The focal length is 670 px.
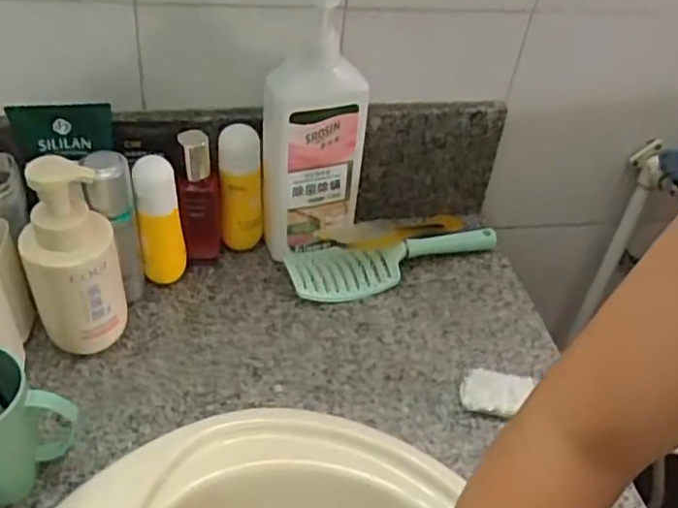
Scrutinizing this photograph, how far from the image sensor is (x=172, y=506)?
21.54 inches

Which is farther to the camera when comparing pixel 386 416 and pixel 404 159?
pixel 404 159

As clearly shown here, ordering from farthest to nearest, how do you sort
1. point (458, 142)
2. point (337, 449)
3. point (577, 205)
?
point (577, 205)
point (458, 142)
point (337, 449)

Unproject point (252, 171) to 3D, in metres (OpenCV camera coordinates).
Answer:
(-0.089, -0.085, 0.683)

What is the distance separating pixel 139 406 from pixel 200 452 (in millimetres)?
78

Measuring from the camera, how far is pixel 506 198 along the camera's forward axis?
852mm

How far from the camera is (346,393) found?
633 millimetres

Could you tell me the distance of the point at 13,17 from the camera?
0.591 meters

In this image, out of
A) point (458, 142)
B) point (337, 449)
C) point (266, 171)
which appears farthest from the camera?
point (458, 142)

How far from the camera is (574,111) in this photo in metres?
0.784

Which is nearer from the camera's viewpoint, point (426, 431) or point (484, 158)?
point (426, 431)

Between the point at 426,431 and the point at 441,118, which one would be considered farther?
the point at 441,118

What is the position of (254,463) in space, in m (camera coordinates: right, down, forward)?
(-0.072, 0.179, 0.571)

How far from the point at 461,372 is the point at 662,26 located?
437mm

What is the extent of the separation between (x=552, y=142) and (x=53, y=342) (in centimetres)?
60.1

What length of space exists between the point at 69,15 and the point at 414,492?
52.6cm

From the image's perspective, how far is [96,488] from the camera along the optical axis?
0.536 m

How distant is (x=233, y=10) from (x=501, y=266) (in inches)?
16.09

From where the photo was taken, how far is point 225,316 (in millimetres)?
689

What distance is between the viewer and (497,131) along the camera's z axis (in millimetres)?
767

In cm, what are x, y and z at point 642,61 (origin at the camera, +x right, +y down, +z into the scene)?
(34.2, -21.7, 75.3)

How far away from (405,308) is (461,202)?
7.12 inches

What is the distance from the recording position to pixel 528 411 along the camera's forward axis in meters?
0.376
